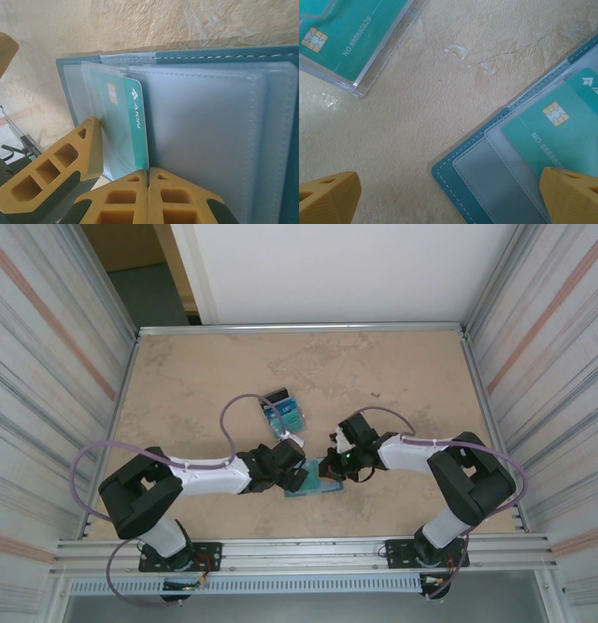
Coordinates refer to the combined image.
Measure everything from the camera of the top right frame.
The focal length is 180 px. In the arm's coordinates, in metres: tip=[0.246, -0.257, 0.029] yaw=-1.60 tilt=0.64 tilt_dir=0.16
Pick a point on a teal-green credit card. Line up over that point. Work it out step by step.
Teal-green credit card: pixel (560, 133)
Going straight down, the gripper lands at: (450, 173)
Offset right in the image: about 0.058 m
Offset up in the image: about 0.024 m
Image right, in the arm's axes = (cos(yaw), sin(yaw)) = (cos(-1.60), sin(-1.60)) = (-0.029, -1.000)
Image up, in the arm's axes = (-sin(yaw), cos(yaw)) = (1.000, -0.029)
Move = offset right * image right + offset up * image up = 0.058 * (-0.029, -1.000) + 0.024 * (1.000, -0.029) = (0.022, -0.059) m
Target = tip + move = (0.246, -0.257) + (0.022, -0.059) = (0.268, -0.316) m
Length of the move = sqrt(0.022^2 + (-0.059)^2) = 0.063 m
Lined up to begin with (within 0.02 m)? 0.063 >= 0.02, so no
